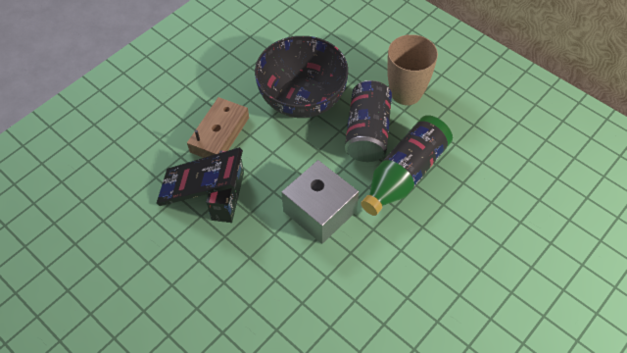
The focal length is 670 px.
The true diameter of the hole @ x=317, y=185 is 2.1 cm.
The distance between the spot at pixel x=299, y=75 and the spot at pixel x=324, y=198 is 28.8 cm.
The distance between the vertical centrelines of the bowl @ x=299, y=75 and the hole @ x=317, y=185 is 21.5 cm.
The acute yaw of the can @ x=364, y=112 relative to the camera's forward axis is 9°.
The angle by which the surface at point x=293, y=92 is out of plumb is 90°.
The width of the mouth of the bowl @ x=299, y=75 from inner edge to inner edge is 14.8 cm.
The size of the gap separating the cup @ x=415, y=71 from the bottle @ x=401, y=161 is 5.0 cm.
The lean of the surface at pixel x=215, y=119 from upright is 90°.
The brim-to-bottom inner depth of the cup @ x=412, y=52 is 9.7 cm.
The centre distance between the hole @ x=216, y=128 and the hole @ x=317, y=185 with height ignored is 20.9 cm.
